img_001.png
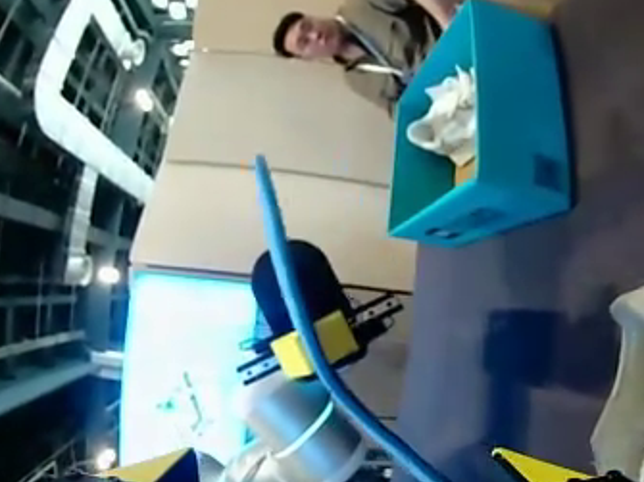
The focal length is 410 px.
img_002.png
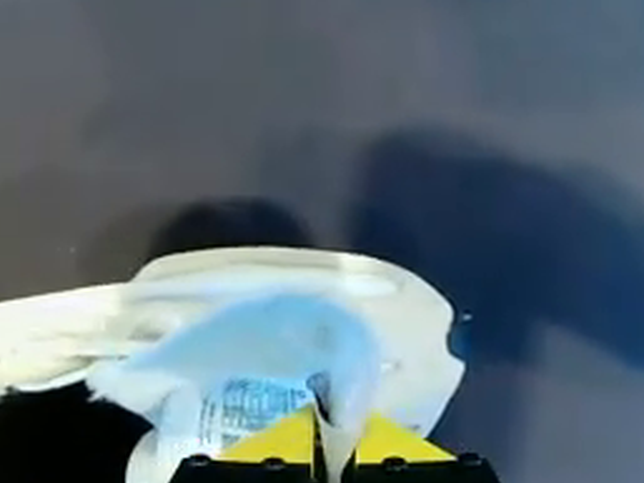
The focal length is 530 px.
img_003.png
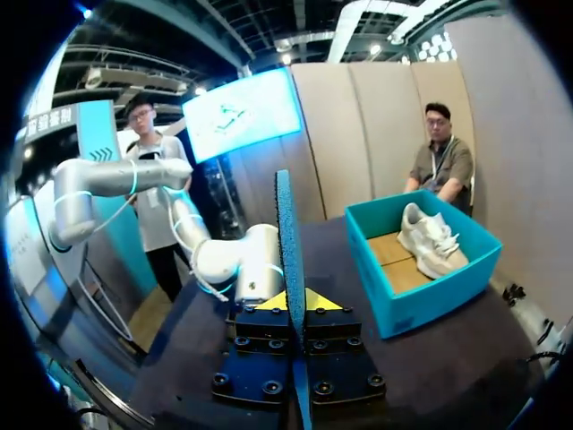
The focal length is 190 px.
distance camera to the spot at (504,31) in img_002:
0.26 meters
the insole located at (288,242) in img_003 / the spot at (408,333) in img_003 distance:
0.37 meters
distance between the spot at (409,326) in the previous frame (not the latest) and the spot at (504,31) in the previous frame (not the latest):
0.18 meters
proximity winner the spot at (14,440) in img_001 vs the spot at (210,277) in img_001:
The spot at (210,277) in img_001
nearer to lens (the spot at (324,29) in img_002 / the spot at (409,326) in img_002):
The spot at (409,326) in img_002
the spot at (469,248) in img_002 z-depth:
0.24 meters
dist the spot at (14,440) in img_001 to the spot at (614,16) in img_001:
6.23 meters
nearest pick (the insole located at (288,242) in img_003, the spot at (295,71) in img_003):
The insole located at (288,242) in img_003
